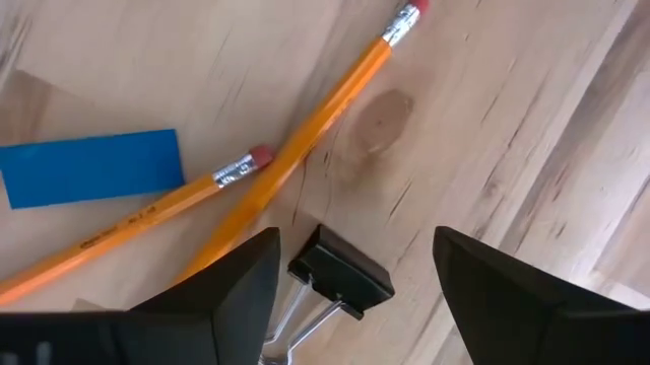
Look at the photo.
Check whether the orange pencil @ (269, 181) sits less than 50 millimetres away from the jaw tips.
yes
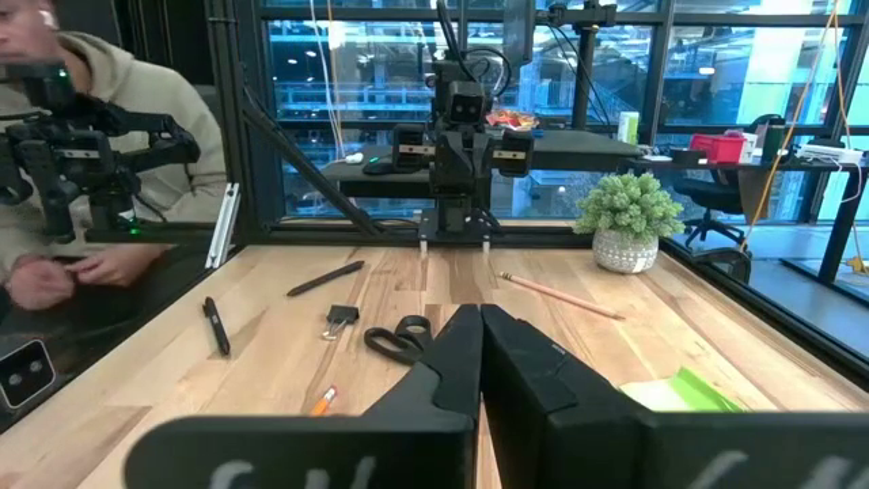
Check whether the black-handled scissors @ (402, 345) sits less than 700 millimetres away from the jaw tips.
yes
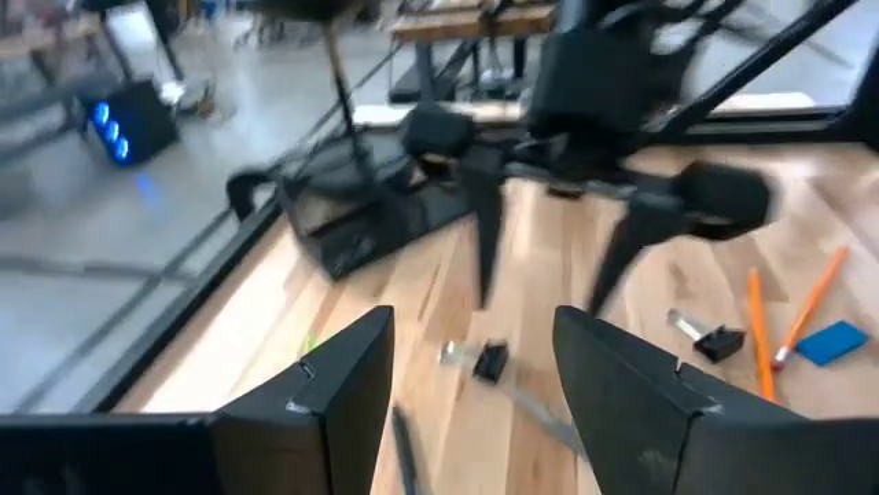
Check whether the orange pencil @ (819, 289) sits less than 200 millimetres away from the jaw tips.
no
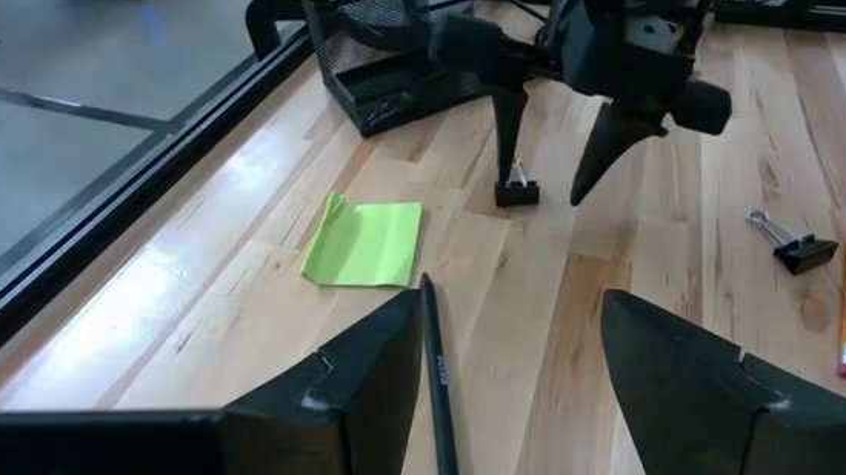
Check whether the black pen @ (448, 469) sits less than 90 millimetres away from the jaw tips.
no
